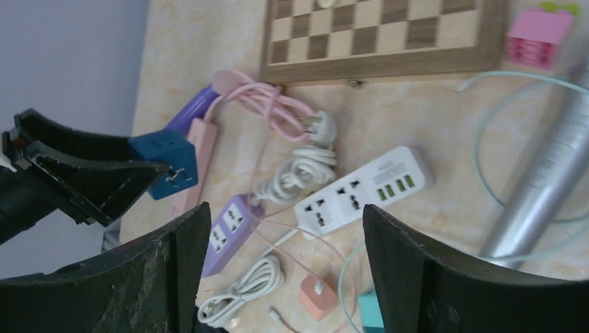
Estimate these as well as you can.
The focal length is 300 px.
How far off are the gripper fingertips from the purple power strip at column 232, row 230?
31.7 cm
